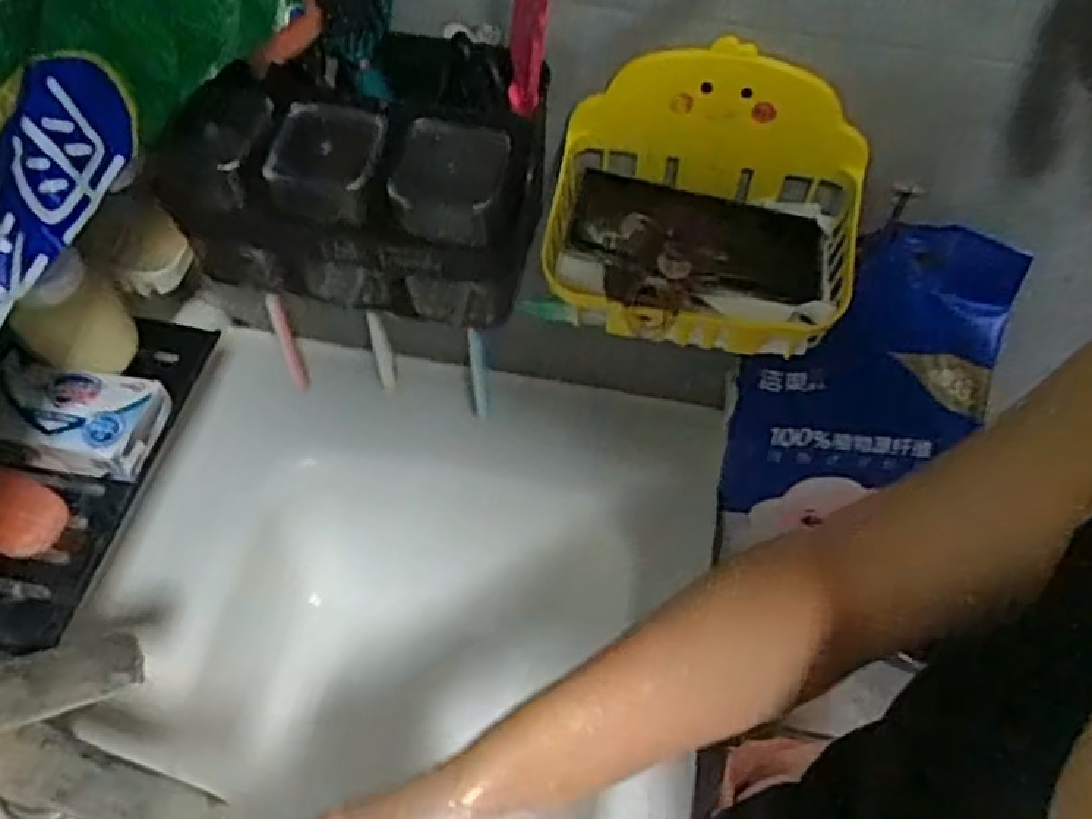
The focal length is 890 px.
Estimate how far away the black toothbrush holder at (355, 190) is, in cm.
55.8
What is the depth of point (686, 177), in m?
0.490
